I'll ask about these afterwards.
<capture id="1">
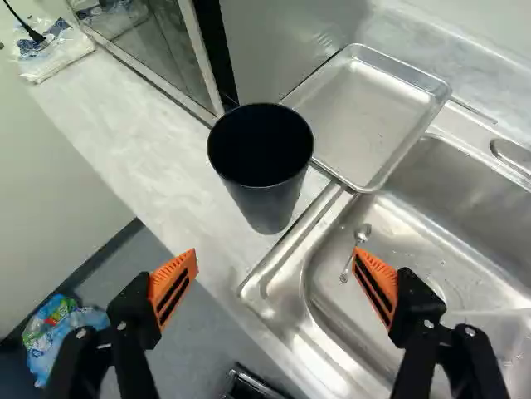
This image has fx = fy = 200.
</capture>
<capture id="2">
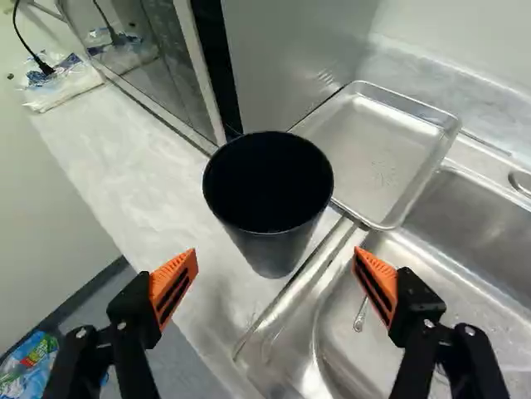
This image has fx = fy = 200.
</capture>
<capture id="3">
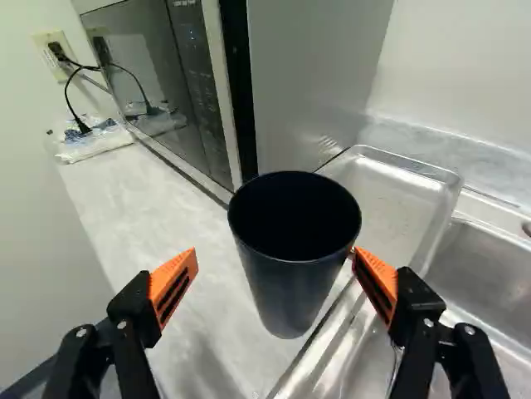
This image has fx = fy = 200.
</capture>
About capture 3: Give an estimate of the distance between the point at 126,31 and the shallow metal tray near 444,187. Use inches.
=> 24.1
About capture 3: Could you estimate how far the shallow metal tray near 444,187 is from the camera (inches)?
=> 15.8
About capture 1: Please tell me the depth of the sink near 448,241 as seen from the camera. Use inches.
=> 18.8
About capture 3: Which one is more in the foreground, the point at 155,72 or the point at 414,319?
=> point at 414,319
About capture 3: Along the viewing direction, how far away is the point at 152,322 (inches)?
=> 4.6
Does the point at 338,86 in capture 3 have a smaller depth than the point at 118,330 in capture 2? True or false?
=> false
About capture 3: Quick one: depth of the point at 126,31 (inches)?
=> 10.7
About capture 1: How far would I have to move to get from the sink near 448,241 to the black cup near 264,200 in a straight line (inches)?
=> 21.2
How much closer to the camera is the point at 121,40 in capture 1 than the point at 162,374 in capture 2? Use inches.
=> 21.0
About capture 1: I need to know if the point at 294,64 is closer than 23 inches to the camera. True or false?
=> true
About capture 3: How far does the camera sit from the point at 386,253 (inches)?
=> 11.3
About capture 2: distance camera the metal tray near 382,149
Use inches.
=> 14.5
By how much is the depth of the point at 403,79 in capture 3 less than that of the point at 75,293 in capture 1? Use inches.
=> 26.1
